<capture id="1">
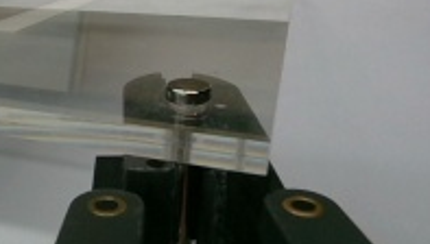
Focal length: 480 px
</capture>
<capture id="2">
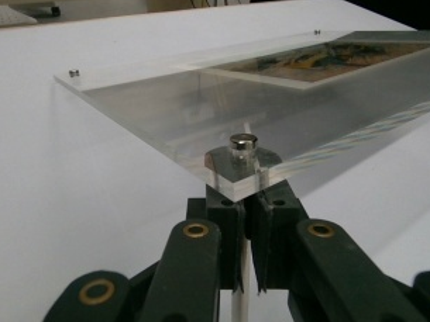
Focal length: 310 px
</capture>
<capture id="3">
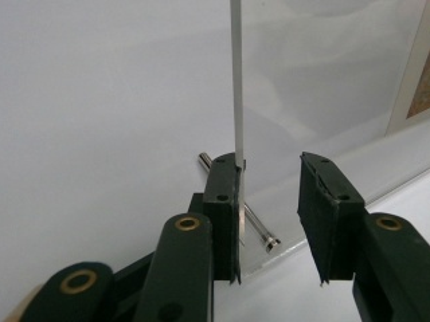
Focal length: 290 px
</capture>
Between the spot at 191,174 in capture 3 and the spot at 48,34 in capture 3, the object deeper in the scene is the spot at 48,34 in capture 3.
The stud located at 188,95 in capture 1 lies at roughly 0.086 m from the camera.
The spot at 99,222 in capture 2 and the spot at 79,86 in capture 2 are 0.139 m apart.
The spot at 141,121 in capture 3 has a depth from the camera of 0.181 m.
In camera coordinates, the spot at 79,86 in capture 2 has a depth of 0.251 m.
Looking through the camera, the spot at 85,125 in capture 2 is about 0.219 m away.
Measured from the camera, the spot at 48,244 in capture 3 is 0.134 m away.
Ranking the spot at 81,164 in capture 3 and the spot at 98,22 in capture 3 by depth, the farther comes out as the spot at 98,22 in capture 3.
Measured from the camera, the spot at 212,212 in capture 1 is 0.080 m away.
